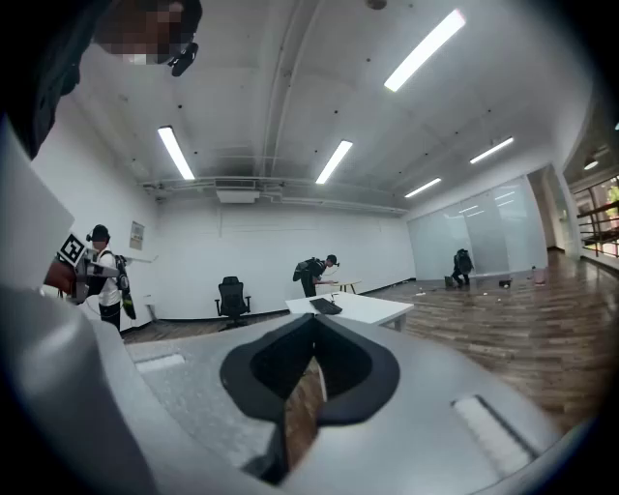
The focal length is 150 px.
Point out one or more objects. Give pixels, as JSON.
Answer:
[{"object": "table", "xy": [364, 310]}]

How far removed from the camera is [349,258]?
15.654 ft

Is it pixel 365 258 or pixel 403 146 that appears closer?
pixel 403 146

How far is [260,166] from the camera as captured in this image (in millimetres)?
2860

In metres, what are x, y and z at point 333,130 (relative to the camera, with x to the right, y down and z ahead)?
(0.293, -2.091, 2.223)

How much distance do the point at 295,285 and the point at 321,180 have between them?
2.705 metres

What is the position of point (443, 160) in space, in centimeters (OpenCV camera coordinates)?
(318.4, -215.6, 269.3)

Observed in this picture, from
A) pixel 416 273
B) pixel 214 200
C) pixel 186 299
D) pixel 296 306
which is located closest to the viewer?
pixel 296 306

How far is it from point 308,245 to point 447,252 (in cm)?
391.4

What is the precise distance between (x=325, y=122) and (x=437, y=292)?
15.837 ft

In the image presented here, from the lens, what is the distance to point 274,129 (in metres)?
2.066

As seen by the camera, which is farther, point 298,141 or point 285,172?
point 285,172

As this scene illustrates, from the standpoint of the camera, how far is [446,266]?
10.659 ft

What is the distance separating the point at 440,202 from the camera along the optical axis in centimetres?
341.5

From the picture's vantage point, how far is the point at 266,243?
3437 mm

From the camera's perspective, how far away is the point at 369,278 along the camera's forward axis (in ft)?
16.789

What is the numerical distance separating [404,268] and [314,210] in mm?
3382

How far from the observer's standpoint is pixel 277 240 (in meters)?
3.602
